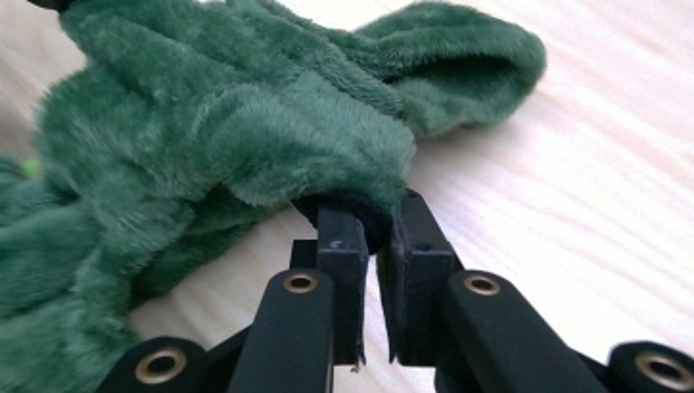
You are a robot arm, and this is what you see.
Kindly provide the distance between the spot at (x=466, y=367) and the spot at (x=629, y=334).
A: 0.238 metres
B: 0.617 metres
C: 0.148 metres
D: 0.384 metres
Answer: C
depth of the spot at (x=618, y=208)
A: 0.197 metres
B: 0.113 metres
Answer: A
What depth would a depth sensor at the camera report for the spot at (x=92, y=16)?
A: 0.216 metres
B: 0.143 metres
C: 0.094 metres
D: 0.328 metres
Answer: B
Kindly provide the distance between the spot at (x=261, y=192) and the spot at (x=535, y=129).
A: 0.168 metres
B: 0.366 metres
C: 0.796 metres
Answer: A
